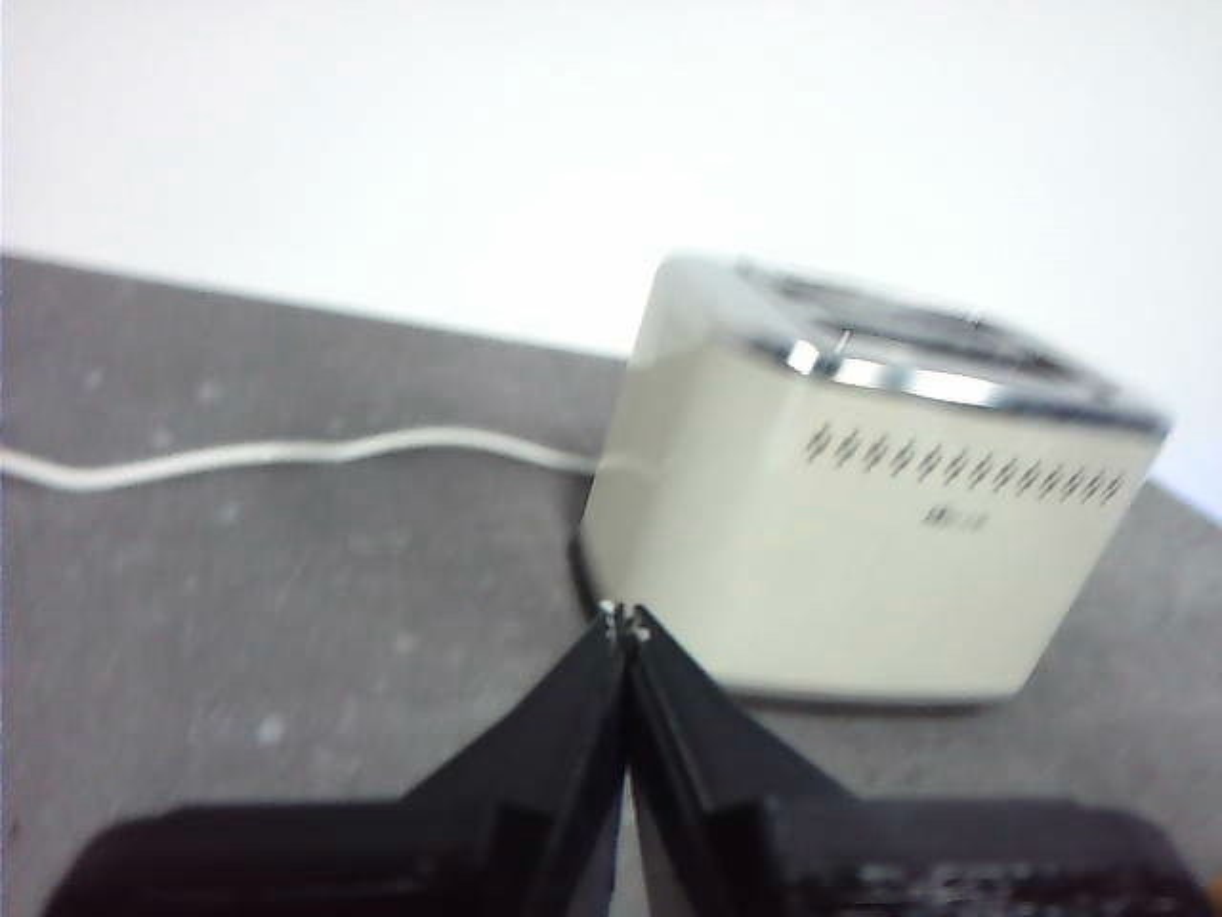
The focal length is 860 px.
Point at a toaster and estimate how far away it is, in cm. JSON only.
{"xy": [863, 491], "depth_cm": 36.0}
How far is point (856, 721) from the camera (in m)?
0.441
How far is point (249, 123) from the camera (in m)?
0.681
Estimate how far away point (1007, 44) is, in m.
0.811
